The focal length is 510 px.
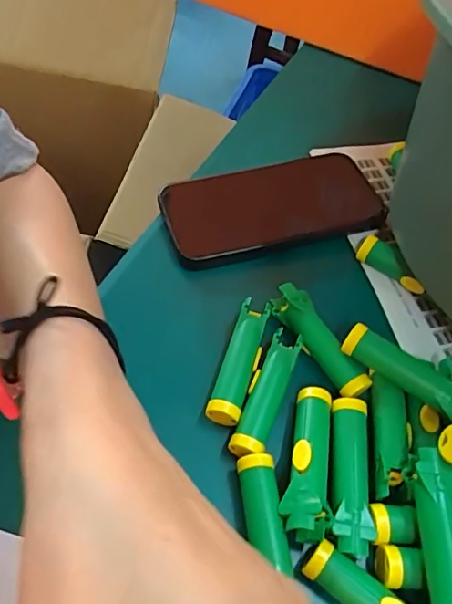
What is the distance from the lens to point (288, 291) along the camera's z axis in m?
0.330

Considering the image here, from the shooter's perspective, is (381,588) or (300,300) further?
(300,300)

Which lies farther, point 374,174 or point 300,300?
point 374,174

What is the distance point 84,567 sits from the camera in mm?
122

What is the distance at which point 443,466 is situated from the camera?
9.91 inches

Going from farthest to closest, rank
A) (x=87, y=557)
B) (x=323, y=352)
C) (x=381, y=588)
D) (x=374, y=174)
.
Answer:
(x=374, y=174) > (x=323, y=352) > (x=381, y=588) > (x=87, y=557)

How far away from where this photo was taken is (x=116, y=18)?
873 mm

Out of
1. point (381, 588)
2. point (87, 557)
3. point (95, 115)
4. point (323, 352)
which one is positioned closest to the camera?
point (87, 557)

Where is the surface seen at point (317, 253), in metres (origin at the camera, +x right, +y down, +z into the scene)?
(0.067, -0.036, 0.383)

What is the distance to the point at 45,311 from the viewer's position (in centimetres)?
18.4

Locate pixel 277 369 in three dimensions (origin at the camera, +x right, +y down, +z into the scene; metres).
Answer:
(0.030, 0.040, 0.302)

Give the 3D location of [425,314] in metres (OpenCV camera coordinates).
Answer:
(0.133, 0.009, 0.351)

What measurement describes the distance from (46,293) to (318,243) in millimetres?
244

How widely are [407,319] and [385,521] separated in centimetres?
14.1

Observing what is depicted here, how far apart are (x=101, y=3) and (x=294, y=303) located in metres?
0.784

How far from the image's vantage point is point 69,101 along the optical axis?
883 millimetres

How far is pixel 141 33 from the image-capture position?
0.874 metres

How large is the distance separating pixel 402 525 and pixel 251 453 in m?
0.082

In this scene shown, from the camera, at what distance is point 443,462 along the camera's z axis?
9.93 inches

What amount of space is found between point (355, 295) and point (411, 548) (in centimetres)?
17.2

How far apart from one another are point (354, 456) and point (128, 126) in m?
0.747

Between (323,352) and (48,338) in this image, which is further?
(323,352)

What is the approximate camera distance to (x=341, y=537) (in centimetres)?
24.9
